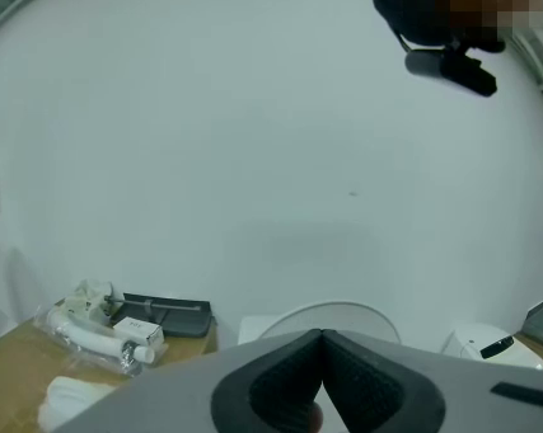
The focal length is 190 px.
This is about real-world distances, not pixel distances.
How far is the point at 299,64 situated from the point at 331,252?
0.576m

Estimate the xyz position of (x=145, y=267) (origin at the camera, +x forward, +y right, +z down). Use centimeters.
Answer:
(52.0, -37.2, 13.7)

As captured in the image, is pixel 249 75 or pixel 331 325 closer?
pixel 331 325

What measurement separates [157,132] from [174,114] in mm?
68

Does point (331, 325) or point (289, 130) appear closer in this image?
point (331, 325)

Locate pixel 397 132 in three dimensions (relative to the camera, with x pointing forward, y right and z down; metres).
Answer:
(0.514, 0.390, -0.286)

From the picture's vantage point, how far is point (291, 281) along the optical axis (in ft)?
1.720

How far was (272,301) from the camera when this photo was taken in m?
0.526

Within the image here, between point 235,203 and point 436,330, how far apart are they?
37.12 inches

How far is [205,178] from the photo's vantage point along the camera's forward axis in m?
0.514

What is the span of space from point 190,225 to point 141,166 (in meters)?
0.220

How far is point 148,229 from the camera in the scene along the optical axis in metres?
0.517

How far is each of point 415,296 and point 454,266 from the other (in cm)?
23.1

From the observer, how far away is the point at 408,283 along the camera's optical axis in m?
0.527

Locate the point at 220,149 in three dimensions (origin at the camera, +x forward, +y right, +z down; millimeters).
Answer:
(512, -138, -179)

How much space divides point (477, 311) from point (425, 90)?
107.3 cm

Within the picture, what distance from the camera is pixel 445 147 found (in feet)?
1.688

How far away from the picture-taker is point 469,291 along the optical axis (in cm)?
53.2

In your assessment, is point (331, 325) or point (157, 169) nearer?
point (331, 325)

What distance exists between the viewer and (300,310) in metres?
0.305

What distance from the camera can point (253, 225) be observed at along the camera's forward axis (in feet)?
1.703
